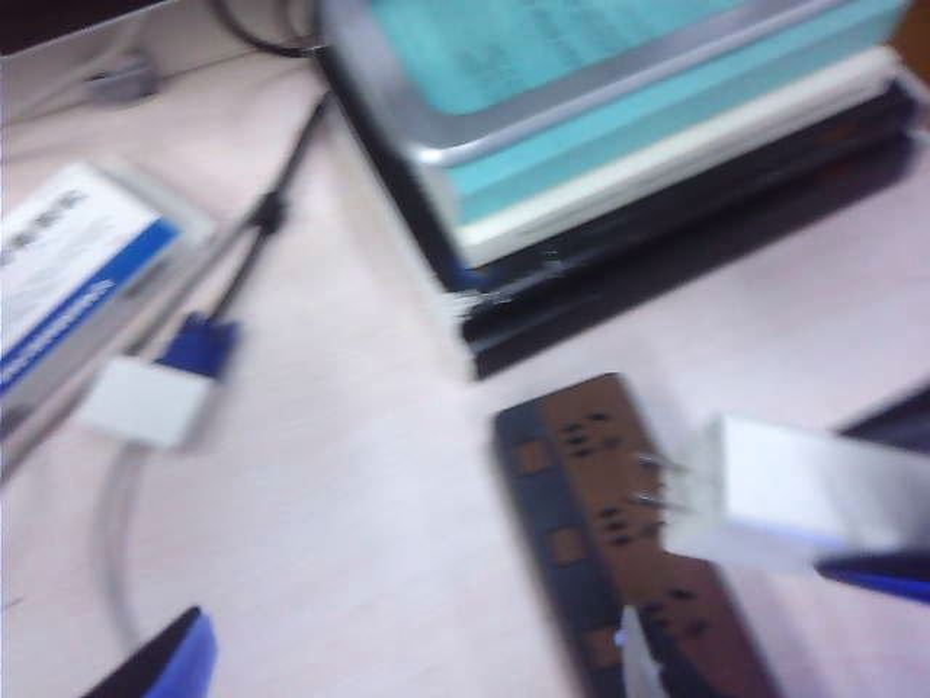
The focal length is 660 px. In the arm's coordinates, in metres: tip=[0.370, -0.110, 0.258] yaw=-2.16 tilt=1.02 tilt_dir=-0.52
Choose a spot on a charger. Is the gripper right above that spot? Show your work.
Charger: at (773, 498)
Where the gripper would land: (499, 686)
Offset right in the picture ≈ 0.080 m
Offset up in the picture ≈ 0.040 m
Picture right, in the arm's axes = (cos(yaw), sin(yaw)) = (cos(-2.16), sin(-2.16)) = (-0.556, -0.831)
Picture up, in the arm's axes = (-sin(yaw), cos(yaw)) = (0.831, -0.556)
Move = offset right × picture right + offset up × picture up = 0.080 × (-0.556, -0.831) + 0.040 × (0.831, -0.556) = (-0.011, -0.089) m
Goal = tip + move = (0.370, -0.110) + (-0.011, -0.089) = (0.359, -0.199) m
Distance to move = √((-0.011)² + (-0.089)²) = 0.090 m
Lined up (within 0.02 m)? 0.090 ≥ 0.02, so no
